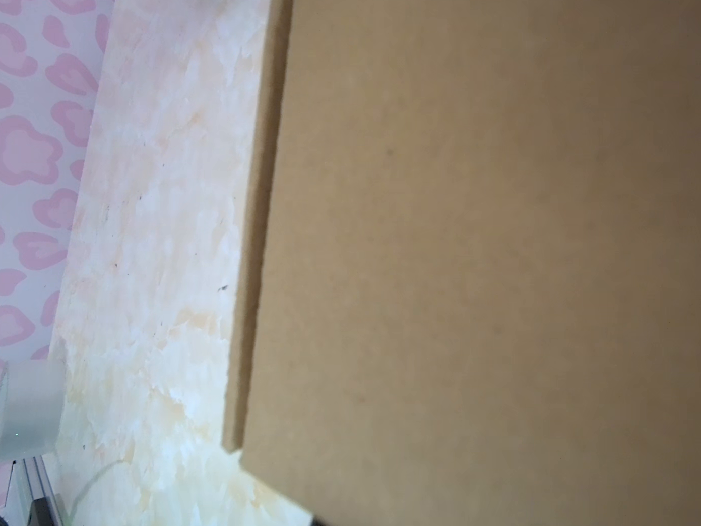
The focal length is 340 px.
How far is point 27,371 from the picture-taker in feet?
1.200

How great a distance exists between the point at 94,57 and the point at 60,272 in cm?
32.2

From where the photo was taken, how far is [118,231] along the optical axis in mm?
322

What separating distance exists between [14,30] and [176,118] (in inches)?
17.50

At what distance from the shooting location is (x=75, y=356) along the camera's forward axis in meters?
0.362

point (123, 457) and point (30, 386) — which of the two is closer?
point (123, 457)

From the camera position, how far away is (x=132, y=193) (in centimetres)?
31.2

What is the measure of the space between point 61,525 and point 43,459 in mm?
125

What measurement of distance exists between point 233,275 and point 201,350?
46mm

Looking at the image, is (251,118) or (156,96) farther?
(156,96)

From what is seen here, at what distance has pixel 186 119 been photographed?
250mm

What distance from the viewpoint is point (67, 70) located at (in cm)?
52.5

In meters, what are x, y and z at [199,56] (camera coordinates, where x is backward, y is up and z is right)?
(-0.250, 0.140, -0.109)

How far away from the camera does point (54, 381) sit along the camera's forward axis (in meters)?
0.371

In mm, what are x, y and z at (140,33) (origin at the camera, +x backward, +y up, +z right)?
(-370, 229, -223)

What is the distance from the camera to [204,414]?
17.6 centimetres

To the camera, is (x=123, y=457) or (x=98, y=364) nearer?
(x=123, y=457)
